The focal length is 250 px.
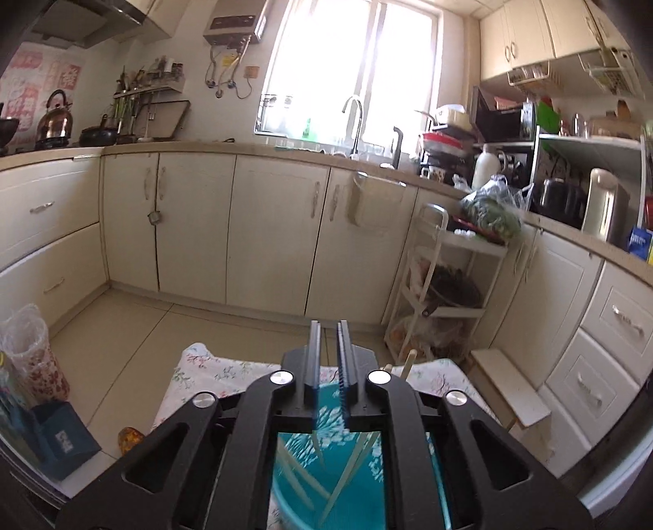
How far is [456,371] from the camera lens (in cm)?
40.3

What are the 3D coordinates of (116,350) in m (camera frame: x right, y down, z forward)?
(-0.845, 0.347, 0.709)

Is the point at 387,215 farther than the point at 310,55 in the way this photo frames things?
No

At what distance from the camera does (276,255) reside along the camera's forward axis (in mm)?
1021

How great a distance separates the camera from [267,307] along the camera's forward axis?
1113 mm

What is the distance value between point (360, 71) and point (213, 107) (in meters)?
0.957

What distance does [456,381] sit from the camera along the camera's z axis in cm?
37.7

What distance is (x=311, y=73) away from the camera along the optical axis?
122.8 centimetres

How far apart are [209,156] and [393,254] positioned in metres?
0.863

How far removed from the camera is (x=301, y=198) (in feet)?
3.084

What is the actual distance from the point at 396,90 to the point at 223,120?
3.672 ft

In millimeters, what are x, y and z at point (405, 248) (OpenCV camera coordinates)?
(346, -73, 1039)

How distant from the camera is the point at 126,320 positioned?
88.3cm

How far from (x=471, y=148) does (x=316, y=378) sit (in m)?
1.588

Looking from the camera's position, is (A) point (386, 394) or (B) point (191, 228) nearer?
(A) point (386, 394)

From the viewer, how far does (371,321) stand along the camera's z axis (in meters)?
1.178
